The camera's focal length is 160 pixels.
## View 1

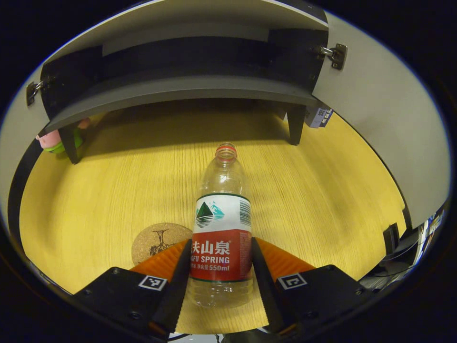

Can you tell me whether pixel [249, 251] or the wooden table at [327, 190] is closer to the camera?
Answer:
pixel [249, 251]
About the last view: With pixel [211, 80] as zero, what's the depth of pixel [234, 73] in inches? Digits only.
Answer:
1.3
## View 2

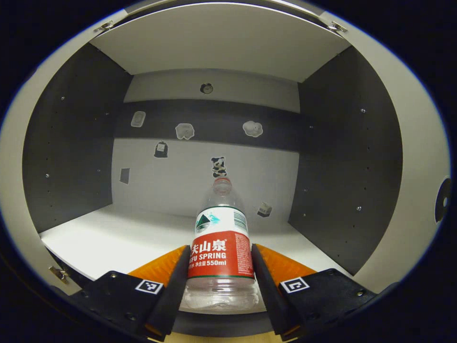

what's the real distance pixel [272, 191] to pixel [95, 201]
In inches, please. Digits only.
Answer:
18.4
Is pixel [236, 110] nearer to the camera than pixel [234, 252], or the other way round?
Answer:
pixel [234, 252]
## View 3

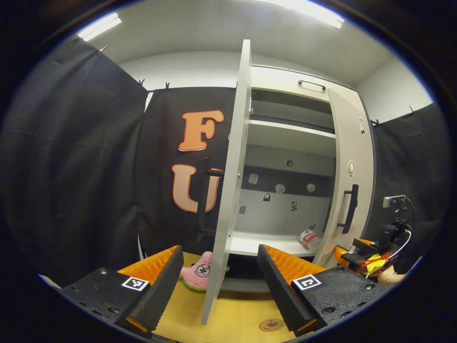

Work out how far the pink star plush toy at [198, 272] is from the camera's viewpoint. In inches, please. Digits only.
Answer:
20.0
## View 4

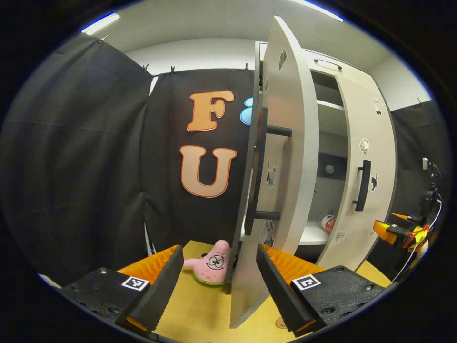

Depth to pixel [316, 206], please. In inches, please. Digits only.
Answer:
24.7
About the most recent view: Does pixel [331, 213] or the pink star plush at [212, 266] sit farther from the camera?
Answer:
pixel [331, 213]
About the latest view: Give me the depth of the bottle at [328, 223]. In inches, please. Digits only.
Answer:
16.5
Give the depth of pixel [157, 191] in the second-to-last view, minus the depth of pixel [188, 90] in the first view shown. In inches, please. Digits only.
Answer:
29.7
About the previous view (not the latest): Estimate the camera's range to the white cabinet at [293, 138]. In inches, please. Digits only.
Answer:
21.2
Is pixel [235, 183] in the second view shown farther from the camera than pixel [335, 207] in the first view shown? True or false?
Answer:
true
